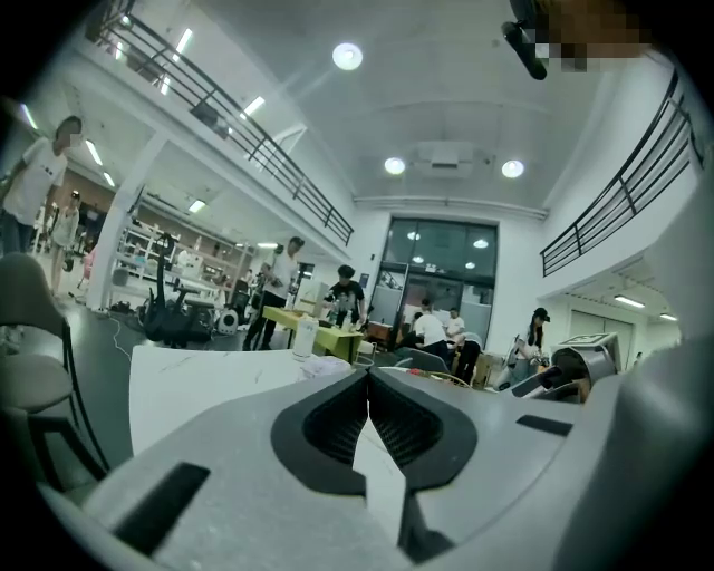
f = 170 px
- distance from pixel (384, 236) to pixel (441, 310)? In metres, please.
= 2.947
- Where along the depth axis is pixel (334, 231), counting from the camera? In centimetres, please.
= 501.4
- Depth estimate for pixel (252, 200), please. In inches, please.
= 104.5
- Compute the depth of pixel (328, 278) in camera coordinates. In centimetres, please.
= 573.3
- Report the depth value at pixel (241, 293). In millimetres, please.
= 2838
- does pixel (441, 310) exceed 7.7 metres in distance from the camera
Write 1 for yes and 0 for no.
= 0
